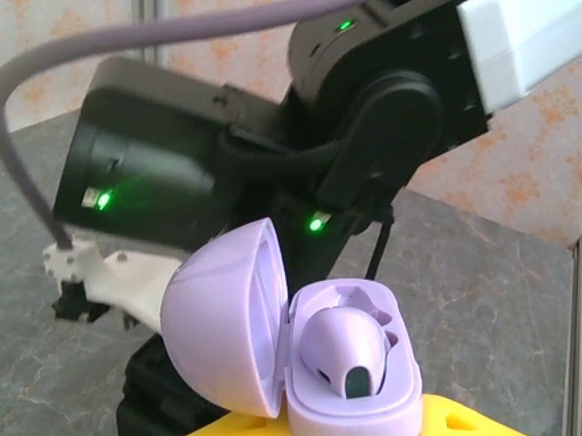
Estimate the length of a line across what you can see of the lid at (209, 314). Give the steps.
Physical span ~ 1.8 cm
Endpoints: (162, 311), (284, 319)
Apparent span = sqrt((284 - 162)**2 + (319 - 311)**2) = 122 px
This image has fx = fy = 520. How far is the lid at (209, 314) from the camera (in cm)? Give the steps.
Distance from the camera = focal length * physical span / apparent span = 520 * 1.8 / 122 = 7.7 cm
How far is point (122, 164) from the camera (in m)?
0.19
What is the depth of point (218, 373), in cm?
7.3
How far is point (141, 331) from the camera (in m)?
0.43
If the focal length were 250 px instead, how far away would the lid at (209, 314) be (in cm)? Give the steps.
Distance from the camera = focal length * physical span / apparent span = 250 * 1.8 / 122 = 3.7 cm
